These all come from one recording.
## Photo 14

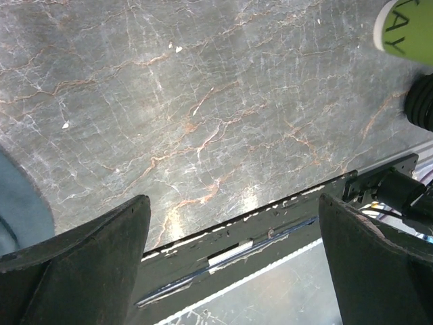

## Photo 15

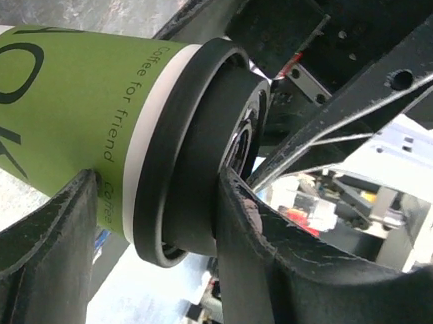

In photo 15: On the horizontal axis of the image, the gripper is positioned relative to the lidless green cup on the right.
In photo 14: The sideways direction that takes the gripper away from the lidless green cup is left.
